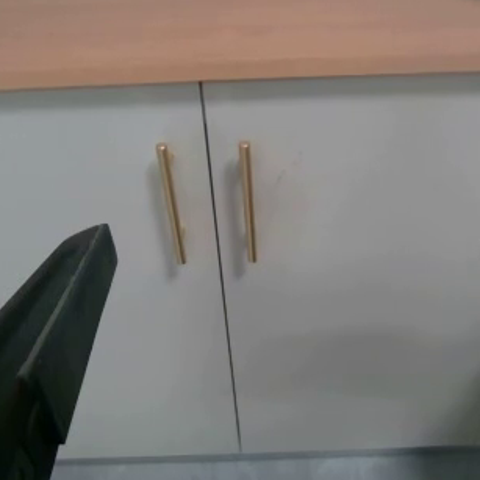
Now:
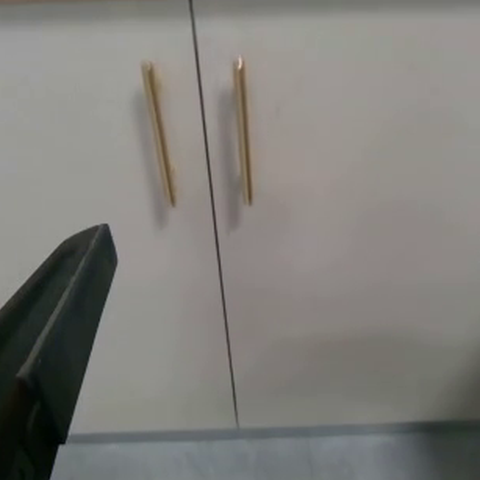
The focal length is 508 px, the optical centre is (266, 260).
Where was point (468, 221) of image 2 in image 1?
[455, 271]
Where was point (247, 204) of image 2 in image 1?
[252, 261]
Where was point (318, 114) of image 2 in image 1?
[316, 183]
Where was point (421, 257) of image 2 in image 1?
[412, 302]
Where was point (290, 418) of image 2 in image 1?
[289, 443]
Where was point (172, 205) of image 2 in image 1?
[182, 261]
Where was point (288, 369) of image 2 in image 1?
[288, 400]
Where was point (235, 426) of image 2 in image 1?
[237, 449]
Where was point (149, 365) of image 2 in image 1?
[158, 396]
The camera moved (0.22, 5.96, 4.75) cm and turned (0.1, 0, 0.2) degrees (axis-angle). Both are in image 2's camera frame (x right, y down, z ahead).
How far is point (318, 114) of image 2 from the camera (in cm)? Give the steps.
Match in image 1: (316, 183)
Lens distortion: small
With the camera's turn undone = (316, 183) rotated by (-0.1, 0, -0.2) degrees = (316, 184)
Parallax in y = 184 − 114 = 70 px
Pixels from centre = 184 − 260 = -76 px
Depth = (focal length × move down − pixels from centre × move ahead) ÷ parallax = (508 × 5.96 − (-76) × 4.75) ÷ 70 = (3027.68 − (-361)) ÷ 70 = 3388.68 ÷ 70 = 48.4 cm
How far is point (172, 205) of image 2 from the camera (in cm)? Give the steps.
Match in image 1: (182, 261)
Lens distortion: small
With the camera's turn undone = (182, 261) rotated by (-0.1, 0, -0.2) degrees = (182, 262)
Parallax in y = 262 − 205 = 57 px
Pixels from centre = 262 − 260 = 2 px
Depth = (focal length × move down − pixels from centre × move ahead) ÷ parallax = (508 × 5.96 − 2 × 4.75) ÷ 57 = (3027.68 − 9.5) ÷ 57 = 3018.18 ÷ 57 = 53.0 cm
